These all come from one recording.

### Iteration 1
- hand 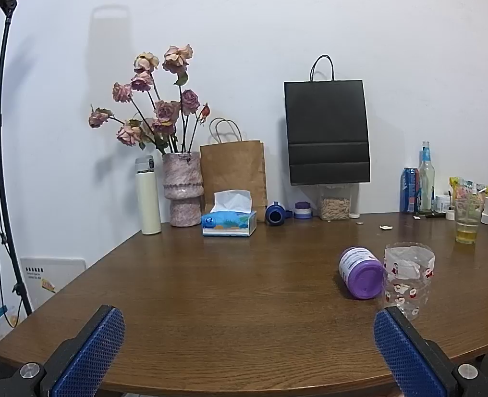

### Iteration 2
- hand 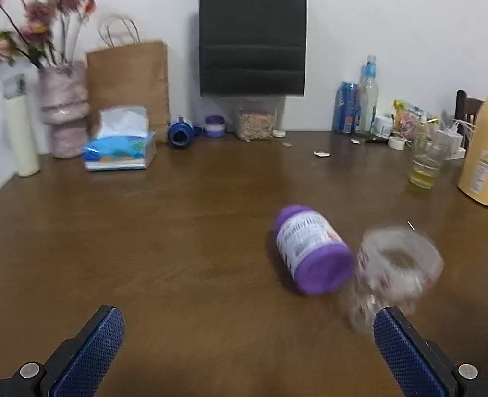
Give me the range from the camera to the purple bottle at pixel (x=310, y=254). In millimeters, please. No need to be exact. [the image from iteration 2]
262 millimetres
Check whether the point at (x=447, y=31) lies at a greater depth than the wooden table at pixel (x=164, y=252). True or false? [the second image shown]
true

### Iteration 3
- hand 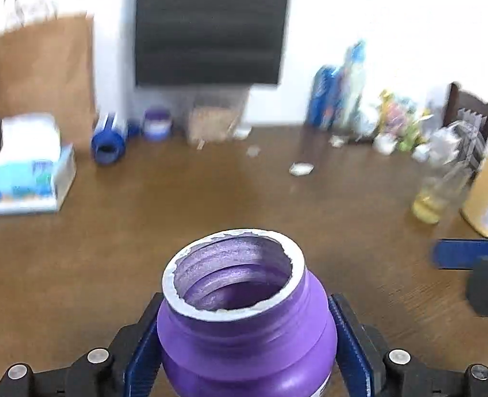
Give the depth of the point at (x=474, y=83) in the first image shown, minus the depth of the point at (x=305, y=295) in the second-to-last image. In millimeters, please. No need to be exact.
625 millimetres
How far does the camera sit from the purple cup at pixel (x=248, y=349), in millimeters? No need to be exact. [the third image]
71 millimetres

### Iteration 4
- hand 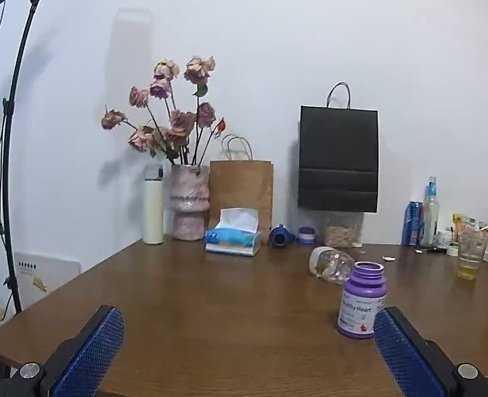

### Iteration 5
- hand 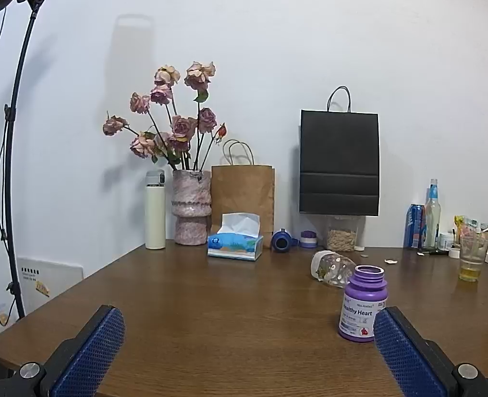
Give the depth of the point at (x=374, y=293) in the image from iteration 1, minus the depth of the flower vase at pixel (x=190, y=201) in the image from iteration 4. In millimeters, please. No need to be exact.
-519 millimetres
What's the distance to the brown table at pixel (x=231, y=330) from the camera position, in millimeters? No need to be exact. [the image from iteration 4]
383 millimetres

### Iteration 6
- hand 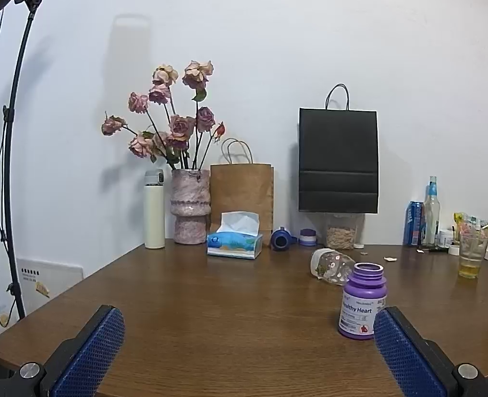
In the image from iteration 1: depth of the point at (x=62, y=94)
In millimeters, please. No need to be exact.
1008 millimetres
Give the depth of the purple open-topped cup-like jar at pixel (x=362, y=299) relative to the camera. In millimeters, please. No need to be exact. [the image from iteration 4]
352 millimetres
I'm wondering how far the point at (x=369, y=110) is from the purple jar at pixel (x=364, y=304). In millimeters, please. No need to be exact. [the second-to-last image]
840 millimetres
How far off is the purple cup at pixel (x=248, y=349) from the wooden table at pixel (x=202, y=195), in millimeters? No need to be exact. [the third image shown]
360 millimetres
